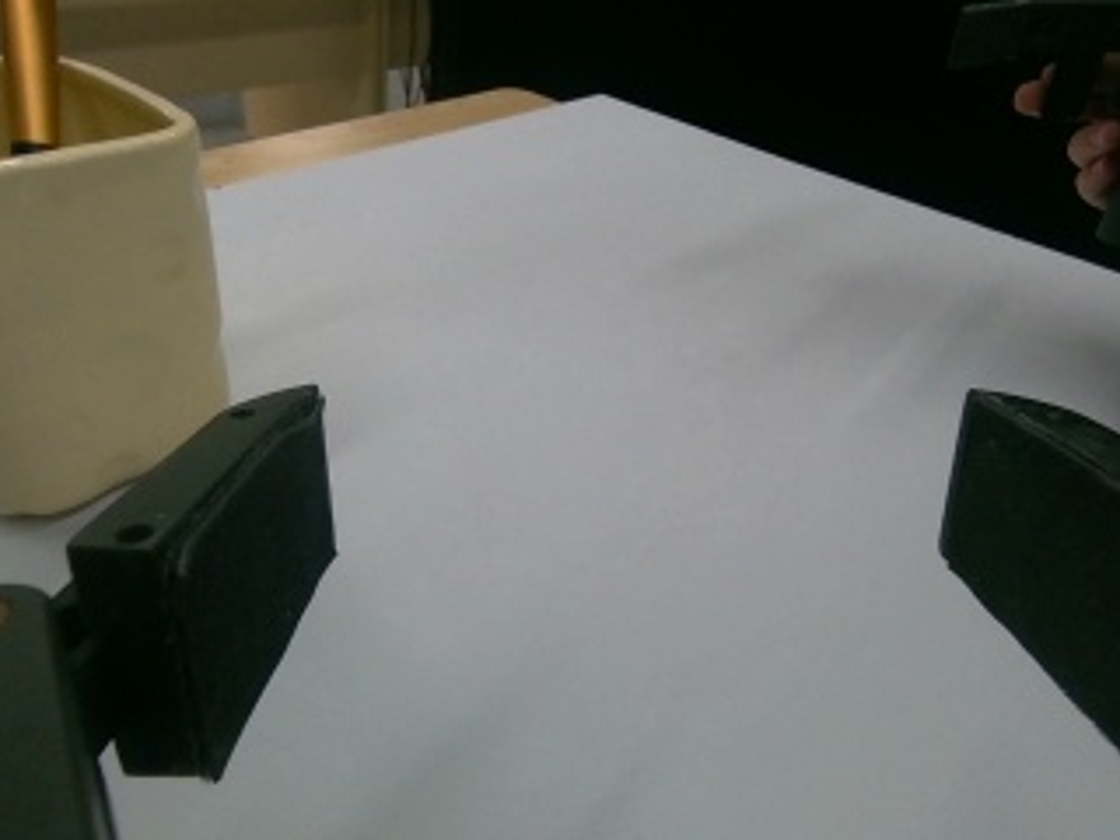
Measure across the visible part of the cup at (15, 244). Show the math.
Physical size ≈ 13.6 cm
Edges: (0, 65), (38, 512)
Size in pixels = √((38 - 0)² + (512 - 65)²) = 449 px
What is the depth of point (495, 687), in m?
0.213
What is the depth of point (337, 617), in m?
0.223
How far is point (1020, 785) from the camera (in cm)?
21.4
